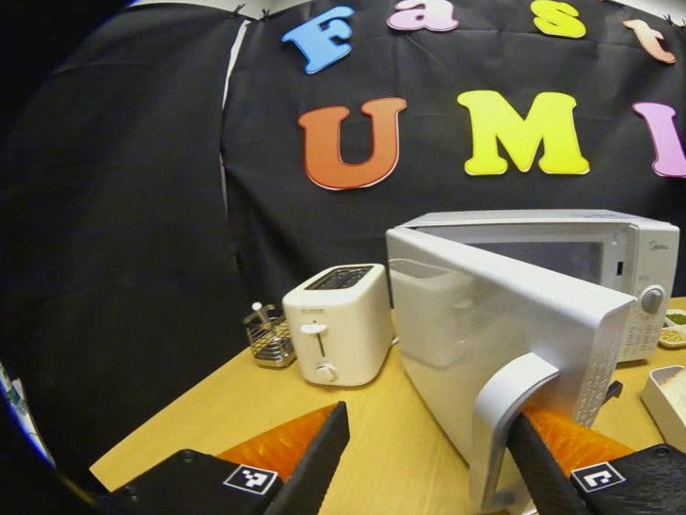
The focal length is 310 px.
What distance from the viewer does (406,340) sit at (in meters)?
0.362

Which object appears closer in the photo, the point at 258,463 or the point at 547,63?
the point at 258,463

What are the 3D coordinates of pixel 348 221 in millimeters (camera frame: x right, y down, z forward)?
(13, -111, 823)

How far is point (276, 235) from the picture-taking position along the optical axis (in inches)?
35.12

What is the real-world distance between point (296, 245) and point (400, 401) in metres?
0.610

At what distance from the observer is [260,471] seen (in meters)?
0.074

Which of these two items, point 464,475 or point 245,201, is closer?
point 464,475

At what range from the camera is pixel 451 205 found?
748 mm

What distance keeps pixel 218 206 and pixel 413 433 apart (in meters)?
0.848

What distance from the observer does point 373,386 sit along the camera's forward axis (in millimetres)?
409

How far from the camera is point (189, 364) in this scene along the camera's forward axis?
30.41 inches

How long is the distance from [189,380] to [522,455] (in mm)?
935

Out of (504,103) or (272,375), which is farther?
(504,103)

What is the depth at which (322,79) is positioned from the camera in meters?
0.793

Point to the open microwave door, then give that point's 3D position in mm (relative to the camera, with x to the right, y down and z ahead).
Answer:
(491, 331), at (85, 50, 155)

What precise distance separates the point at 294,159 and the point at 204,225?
33.8 cm

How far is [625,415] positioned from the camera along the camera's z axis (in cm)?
18.8

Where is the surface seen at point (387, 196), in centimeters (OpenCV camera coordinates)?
(11.3, -18.7, 78.9)
